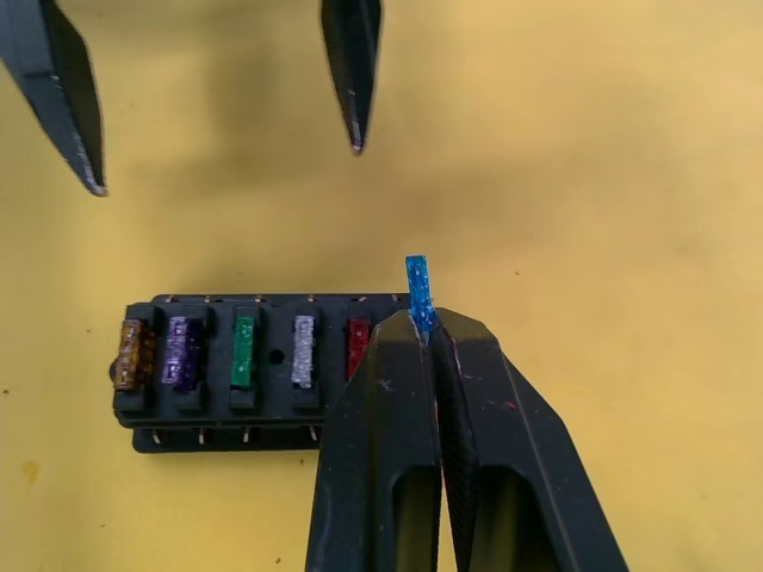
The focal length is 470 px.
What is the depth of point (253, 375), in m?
0.126
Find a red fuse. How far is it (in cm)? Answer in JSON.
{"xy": [359, 327], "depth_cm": 13.1}
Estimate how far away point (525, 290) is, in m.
0.178
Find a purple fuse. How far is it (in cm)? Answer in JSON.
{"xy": [184, 336], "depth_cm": 12.6}
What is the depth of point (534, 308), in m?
0.176
